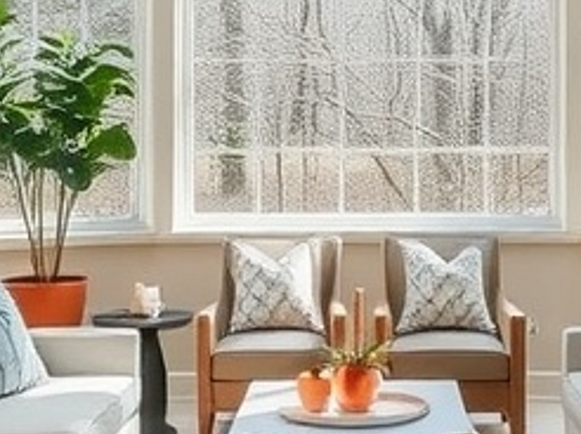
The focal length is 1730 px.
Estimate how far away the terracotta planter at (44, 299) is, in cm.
753.5
